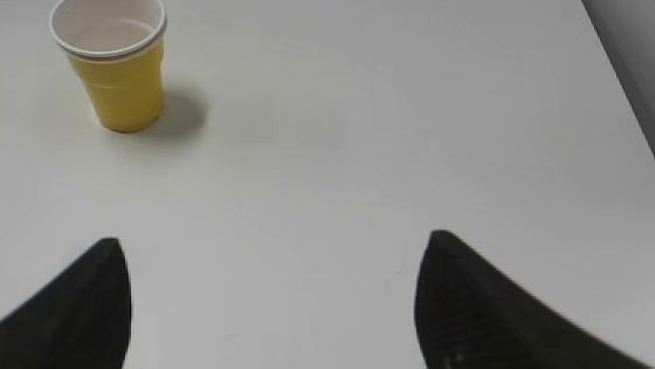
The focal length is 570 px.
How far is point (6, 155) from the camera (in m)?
0.40
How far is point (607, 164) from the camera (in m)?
0.41
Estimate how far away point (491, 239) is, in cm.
36.6
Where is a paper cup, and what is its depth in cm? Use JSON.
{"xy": [108, 26], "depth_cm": 40.3}
